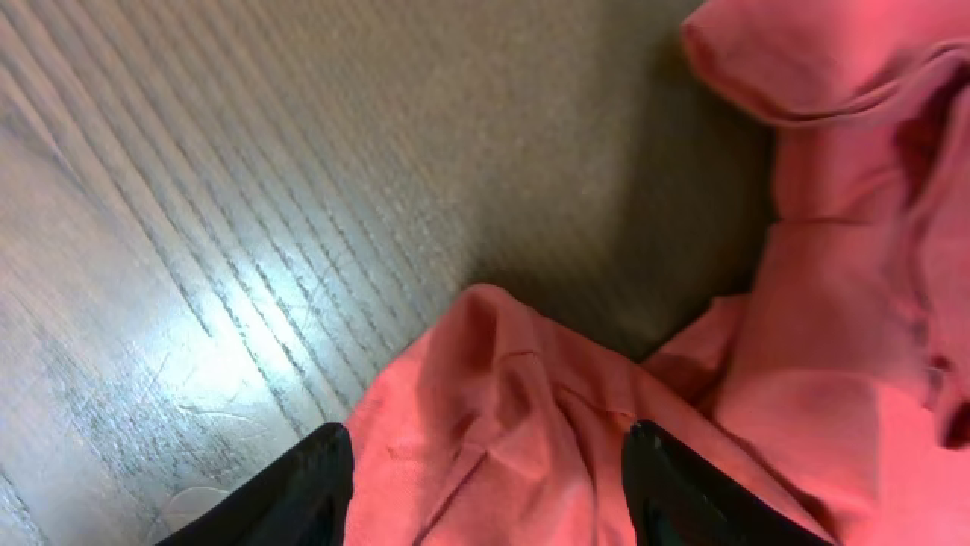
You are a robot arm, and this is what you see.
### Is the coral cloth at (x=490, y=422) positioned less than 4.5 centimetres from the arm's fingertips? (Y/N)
Y.

